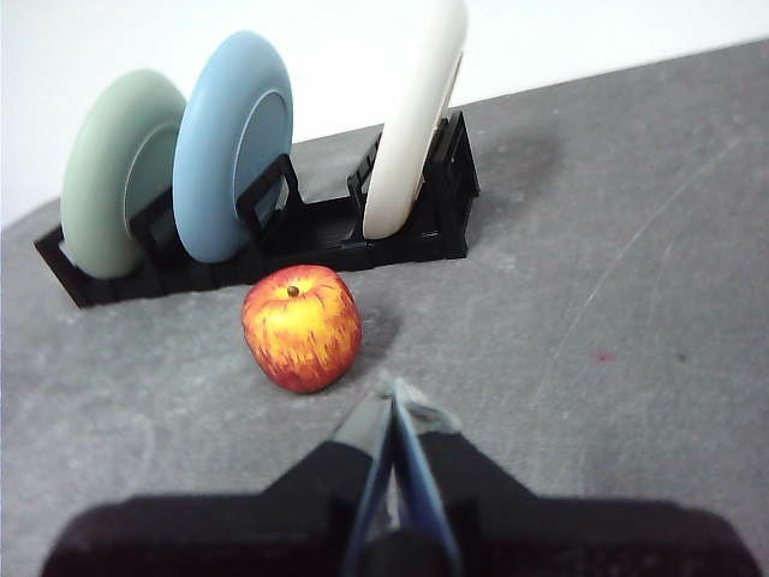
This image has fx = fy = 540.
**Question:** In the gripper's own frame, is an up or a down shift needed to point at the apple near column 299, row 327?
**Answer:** Shift down.

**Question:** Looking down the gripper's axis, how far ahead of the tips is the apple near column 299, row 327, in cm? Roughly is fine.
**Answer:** Approximately 16 centimeters.

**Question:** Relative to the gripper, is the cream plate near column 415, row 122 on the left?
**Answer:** no

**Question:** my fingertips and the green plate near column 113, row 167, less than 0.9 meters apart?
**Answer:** yes

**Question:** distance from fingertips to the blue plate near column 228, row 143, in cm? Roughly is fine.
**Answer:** My estimate: 32 centimeters.

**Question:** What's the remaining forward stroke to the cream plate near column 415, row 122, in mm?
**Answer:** Looks like 242 millimeters.

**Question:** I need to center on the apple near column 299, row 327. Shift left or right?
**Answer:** left

